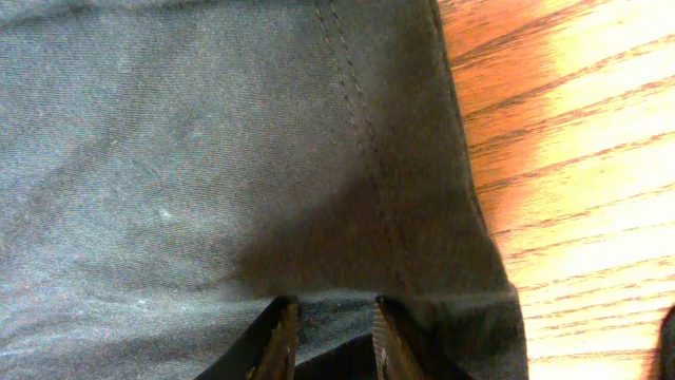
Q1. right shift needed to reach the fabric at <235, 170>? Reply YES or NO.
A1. NO

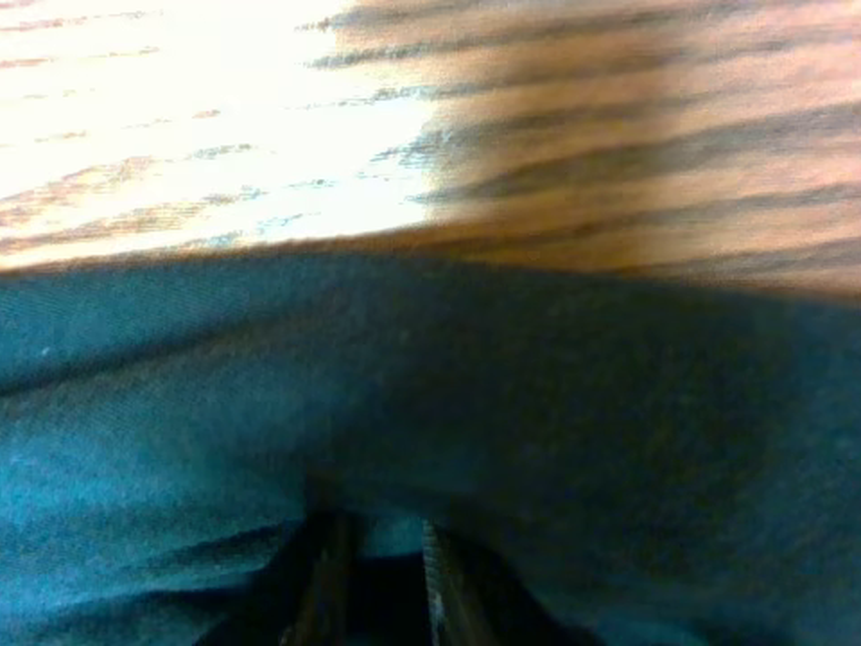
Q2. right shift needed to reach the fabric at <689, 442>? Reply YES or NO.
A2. YES

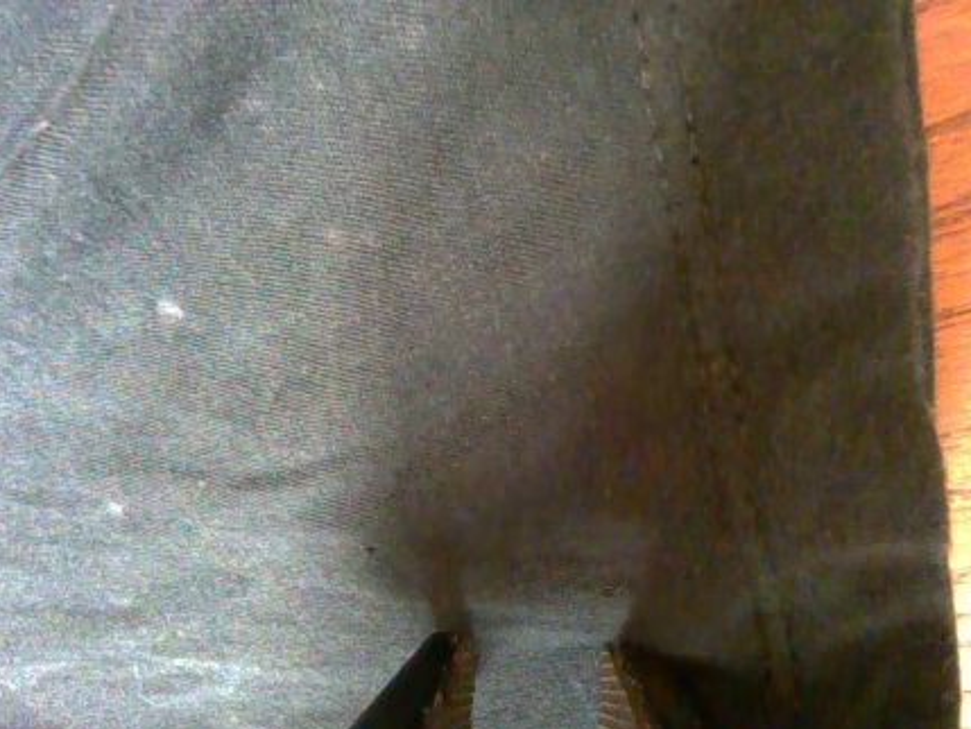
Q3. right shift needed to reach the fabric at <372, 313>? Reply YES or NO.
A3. NO

